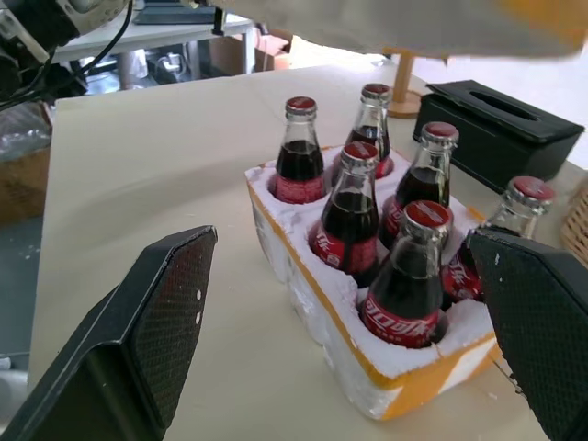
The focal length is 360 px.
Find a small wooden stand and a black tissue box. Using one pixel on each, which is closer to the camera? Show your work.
Small wooden stand: at (401, 84), depth ≈ 73.8 cm
Black tissue box: at (502, 123), depth ≈ 50.0 cm
Depths: 50.0 < 73.8
Closer to the camera: black tissue box
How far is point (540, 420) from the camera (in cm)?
7.0
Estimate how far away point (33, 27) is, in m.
0.319
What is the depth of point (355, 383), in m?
0.264
